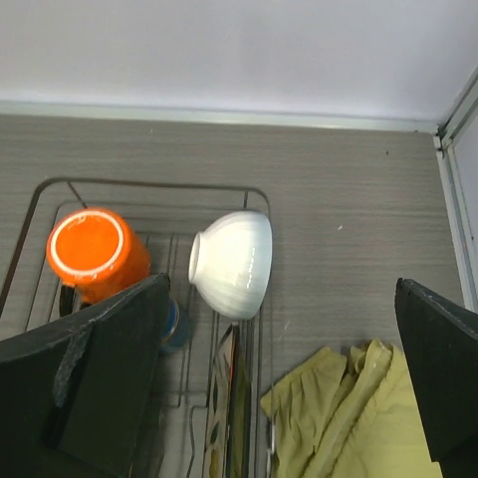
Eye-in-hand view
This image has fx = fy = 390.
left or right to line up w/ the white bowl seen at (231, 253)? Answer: Left
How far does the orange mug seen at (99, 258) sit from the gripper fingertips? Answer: 29.8 cm
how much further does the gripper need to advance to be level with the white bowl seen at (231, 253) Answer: 15.0 cm
